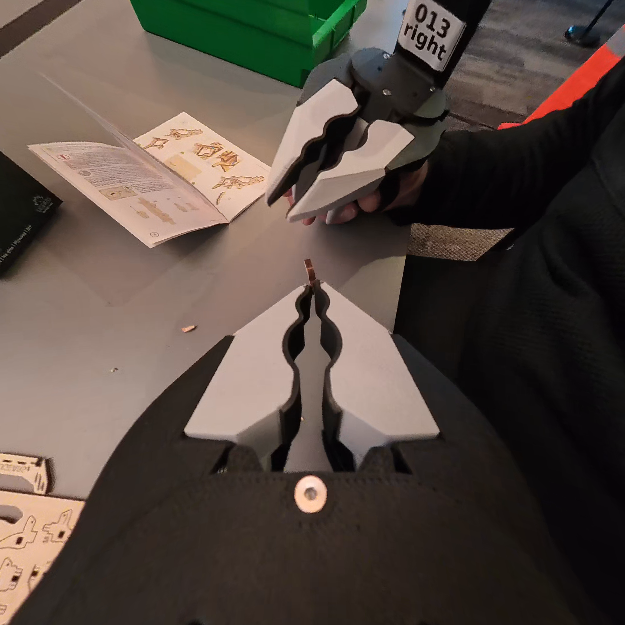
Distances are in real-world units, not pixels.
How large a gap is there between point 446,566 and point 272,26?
47.7 centimetres

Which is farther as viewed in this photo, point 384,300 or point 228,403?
point 384,300

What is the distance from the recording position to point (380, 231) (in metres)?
0.289

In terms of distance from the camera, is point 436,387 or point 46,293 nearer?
point 436,387

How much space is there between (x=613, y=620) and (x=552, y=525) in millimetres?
39

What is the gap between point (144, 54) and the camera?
372 millimetres

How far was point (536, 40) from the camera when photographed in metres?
1.897

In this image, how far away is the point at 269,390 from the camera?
74 millimetres

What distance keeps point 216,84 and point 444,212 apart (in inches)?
13.77

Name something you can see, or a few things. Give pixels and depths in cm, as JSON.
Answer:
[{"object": "grey table", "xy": [135, 304], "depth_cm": 23.7}]

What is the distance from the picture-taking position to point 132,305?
23.6cm

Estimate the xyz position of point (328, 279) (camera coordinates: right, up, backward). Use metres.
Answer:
(0.016, 0.033, -0.261)

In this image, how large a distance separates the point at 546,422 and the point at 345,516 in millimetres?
183

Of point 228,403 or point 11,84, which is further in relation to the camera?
point 11,84

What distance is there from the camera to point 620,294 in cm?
14.0

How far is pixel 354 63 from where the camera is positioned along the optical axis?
172 mm

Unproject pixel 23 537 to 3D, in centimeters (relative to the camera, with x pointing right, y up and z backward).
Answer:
(-18.7, -14.6, -16.9)

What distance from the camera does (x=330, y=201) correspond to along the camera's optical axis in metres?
0.142
